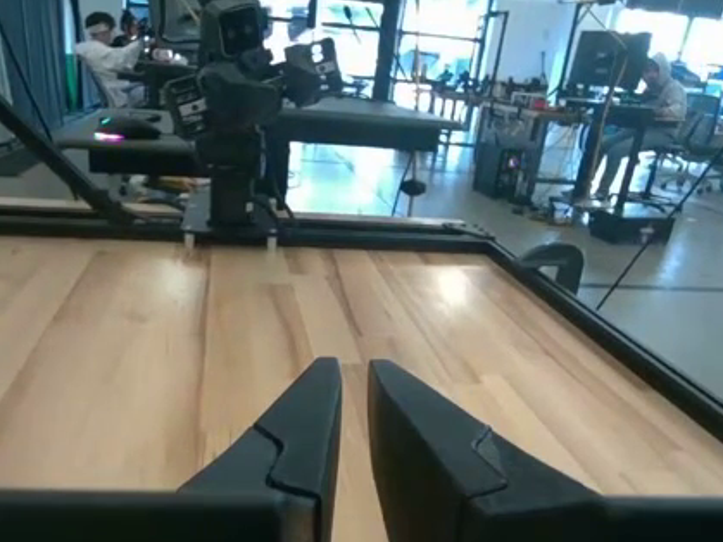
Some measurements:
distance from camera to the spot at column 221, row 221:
736 mm
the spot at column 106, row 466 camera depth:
323 mm
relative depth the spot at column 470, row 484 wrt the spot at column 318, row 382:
-29 mm
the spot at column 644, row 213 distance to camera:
4370 mm
